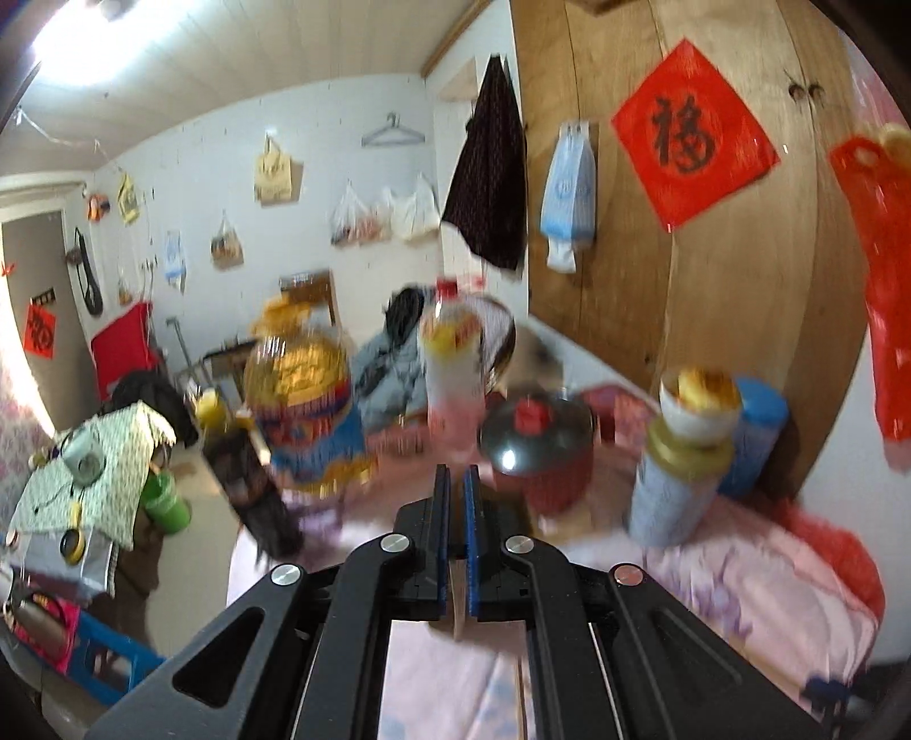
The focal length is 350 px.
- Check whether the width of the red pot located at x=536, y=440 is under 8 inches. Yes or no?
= yes
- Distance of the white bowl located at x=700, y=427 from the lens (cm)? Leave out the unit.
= 32.4
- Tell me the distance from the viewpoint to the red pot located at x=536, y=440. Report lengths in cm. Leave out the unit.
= 45.3
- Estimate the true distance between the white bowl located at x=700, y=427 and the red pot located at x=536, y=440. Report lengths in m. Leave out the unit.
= 0.214
